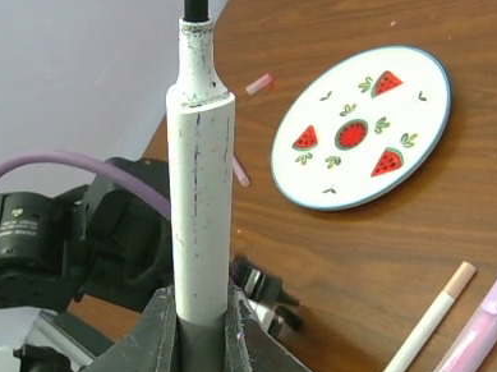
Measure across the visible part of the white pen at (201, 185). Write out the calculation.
Actual span ≈ 1.2 cm
Edges: (170, 185), (231, 185)
Span in the image = 231 - 170 = 61 px
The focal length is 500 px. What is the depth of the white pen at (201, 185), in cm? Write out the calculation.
Depth = focal length · actual span / span in the image = 500 · 1.2 / 61 = 9.8 cm
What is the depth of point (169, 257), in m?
0.356
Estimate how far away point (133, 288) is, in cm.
37.6
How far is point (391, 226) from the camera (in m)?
0.472
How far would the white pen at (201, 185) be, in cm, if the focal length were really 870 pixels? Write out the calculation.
Depth = focal length · actual span / span in the image = 870 · 1.2 / 61 = 17.1 cm
